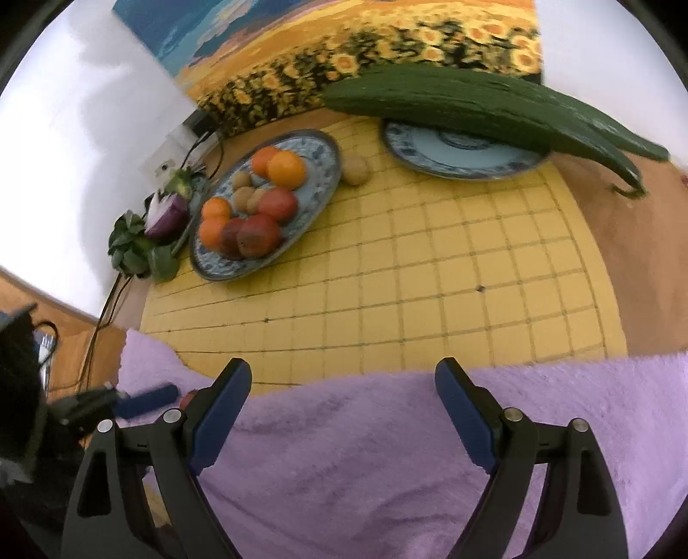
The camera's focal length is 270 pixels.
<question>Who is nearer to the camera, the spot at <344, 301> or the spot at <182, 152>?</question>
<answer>the spot at <344, 301></answer>
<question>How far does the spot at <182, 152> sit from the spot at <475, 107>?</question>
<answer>about 18.5 in</answer>
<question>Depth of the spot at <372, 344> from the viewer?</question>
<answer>about 5.8 in</answer>
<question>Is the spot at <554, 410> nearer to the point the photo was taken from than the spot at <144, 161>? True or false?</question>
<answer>true</answer>
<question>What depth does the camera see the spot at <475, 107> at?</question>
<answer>about 5.1 in</answer>
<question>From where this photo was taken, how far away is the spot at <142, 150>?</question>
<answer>about 12.4 in</answer>
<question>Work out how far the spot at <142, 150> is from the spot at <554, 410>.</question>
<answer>about 23.3 in</answer>
